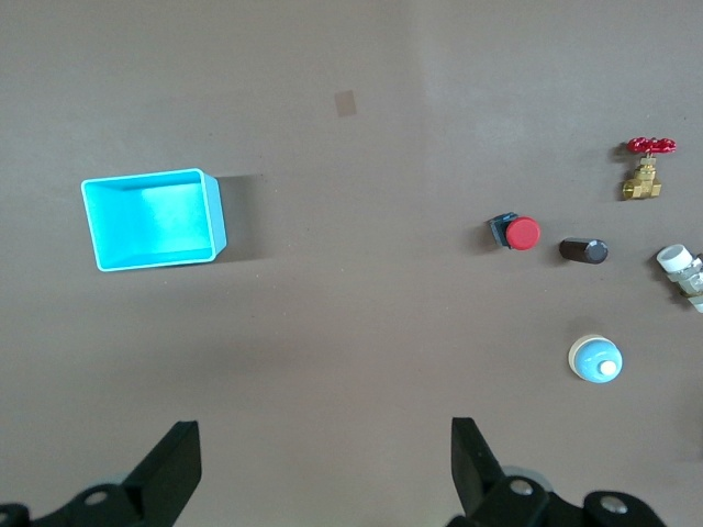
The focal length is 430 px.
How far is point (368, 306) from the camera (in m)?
0.580
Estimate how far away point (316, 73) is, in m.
0.528
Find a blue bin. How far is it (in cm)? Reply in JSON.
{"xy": [149, 220], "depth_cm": 56.1}
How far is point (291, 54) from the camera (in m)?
0.525
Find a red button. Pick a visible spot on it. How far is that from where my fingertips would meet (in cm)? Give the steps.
Where the fingertips would meet: pixel (328, 429), depth ≈ 16.4 cm
Red button: pixel (523, 231), depth ≈ 48.3 cm
Ahead = object depth - fingertip depth = 48.3 - 16.4 = 31.9 cm
Right of the fingertips ≈ 20.2 cm
Down from the fingertips ≈ -10.5 cm
Distance = sqrt(ahead^2 + right^2 + down^2) = sqrt(31.9^2 + 20.2^2 + (-10.5)^2) = 39.2 cm
